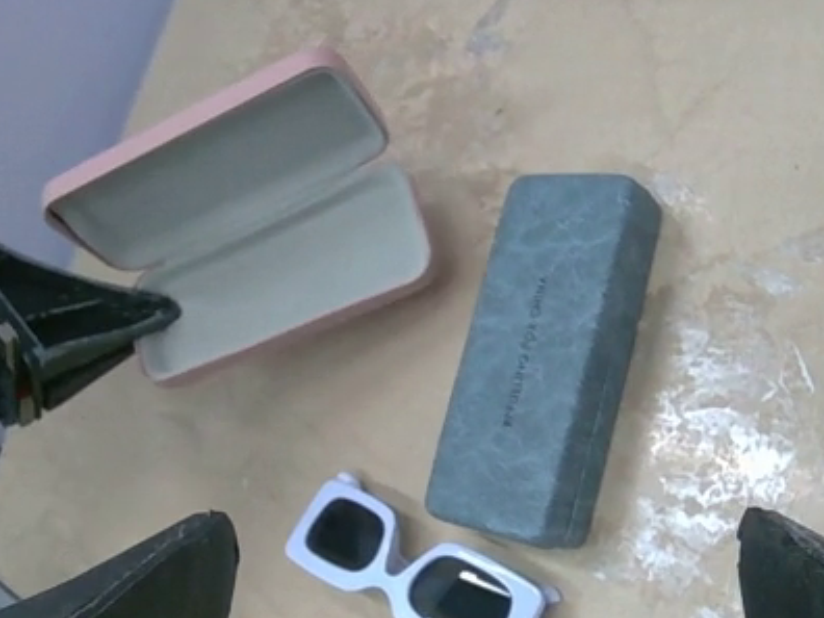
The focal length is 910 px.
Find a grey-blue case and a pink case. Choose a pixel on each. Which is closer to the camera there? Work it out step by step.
Grey-blue case: at (517, 477), depth ≈ 37.2 cm
Pink case: at (246, 202), depth ≈ 45.1 cm
Compare the depths: 37.2 < 45.1
Closer: grey-blue case
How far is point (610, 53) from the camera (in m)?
0.442
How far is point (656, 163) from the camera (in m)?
0.411
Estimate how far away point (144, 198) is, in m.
0.430
